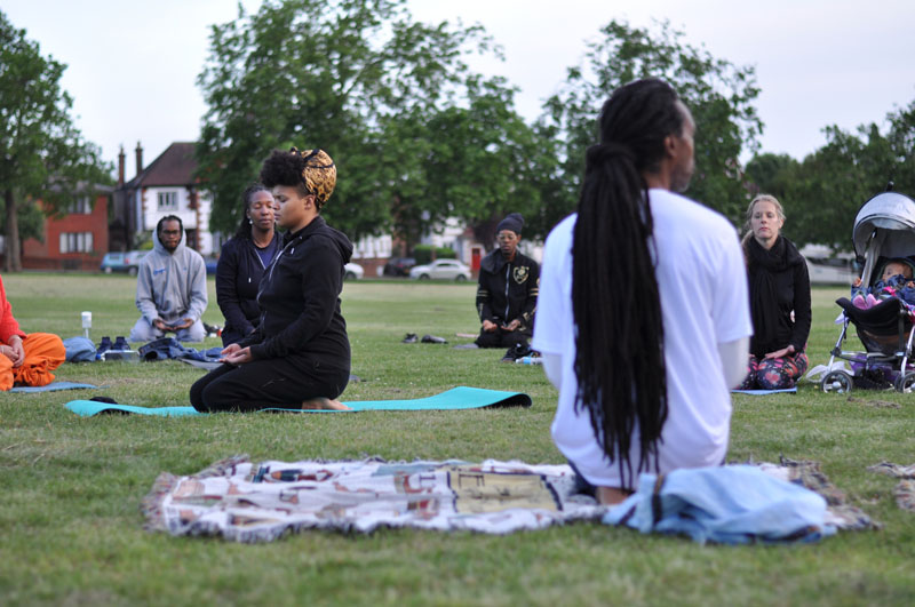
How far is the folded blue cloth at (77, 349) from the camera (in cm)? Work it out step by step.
Endpoints: (65, 349), (96, 349)
Actual size: about 34.7 cm
Apparent size = 96 - 65 = 31 px
Focal length: about 1000 px
Distance = focal length * actual size / apparent size = 1000 * 34.7 / 31 = 1119.4 cm
